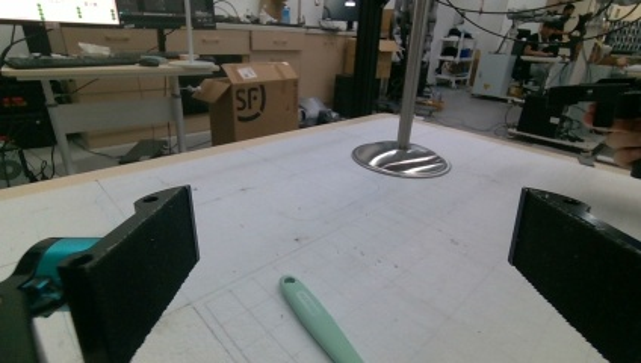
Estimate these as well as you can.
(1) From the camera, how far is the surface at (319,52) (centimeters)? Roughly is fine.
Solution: 332 centimetres.
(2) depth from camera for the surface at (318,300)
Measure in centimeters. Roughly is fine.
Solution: 23 centimetres, roughly.
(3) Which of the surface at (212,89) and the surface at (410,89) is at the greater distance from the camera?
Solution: The surface at (212,89) sits farther back.
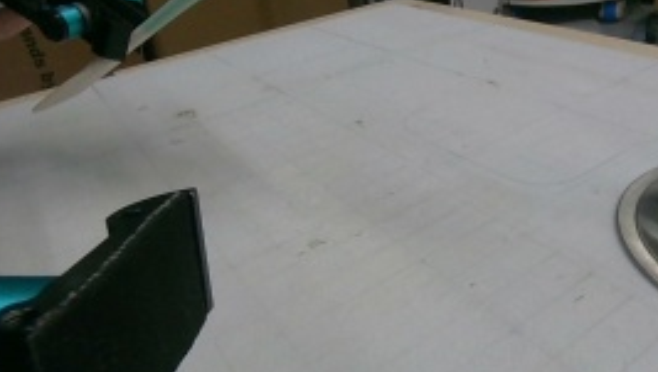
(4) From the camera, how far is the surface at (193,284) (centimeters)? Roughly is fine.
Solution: 9 centimetres.
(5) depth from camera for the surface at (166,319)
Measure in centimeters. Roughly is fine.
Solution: 8 centimetres, roughly.
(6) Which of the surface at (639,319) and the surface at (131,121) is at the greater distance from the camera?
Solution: The surface at (131,121) sits farther back.
